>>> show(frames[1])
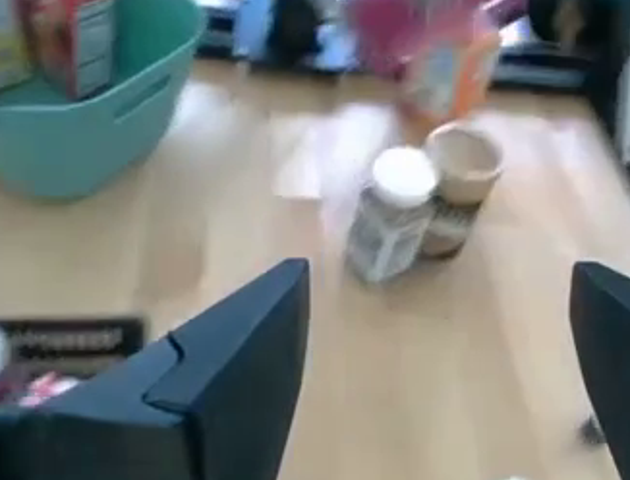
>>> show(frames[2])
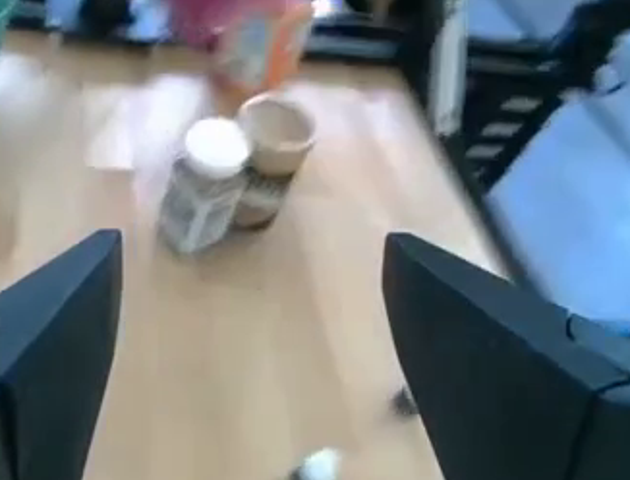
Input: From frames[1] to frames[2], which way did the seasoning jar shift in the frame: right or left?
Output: left
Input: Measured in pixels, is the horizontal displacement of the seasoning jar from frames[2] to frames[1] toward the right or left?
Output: right
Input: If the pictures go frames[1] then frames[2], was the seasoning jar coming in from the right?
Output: yes
